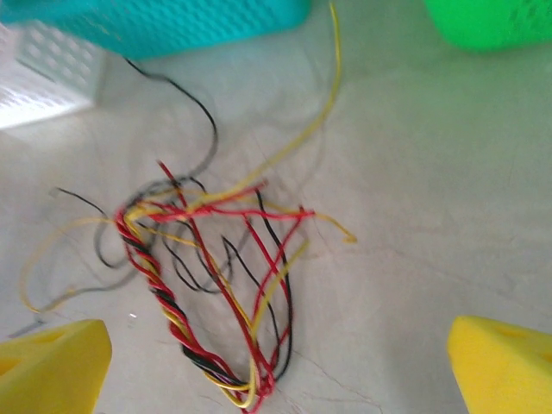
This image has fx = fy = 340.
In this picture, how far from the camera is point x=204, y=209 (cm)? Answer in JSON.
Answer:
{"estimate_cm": 23.9}
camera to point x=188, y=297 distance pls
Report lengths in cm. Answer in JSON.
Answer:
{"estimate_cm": 24.9}
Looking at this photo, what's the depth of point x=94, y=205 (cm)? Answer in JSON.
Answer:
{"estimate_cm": 31.8}
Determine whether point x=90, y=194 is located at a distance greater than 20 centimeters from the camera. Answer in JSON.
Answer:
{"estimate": true}
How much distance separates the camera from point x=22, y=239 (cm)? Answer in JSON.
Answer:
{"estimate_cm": 35.5}
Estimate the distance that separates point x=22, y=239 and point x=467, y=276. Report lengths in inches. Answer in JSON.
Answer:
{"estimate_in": 16.1}
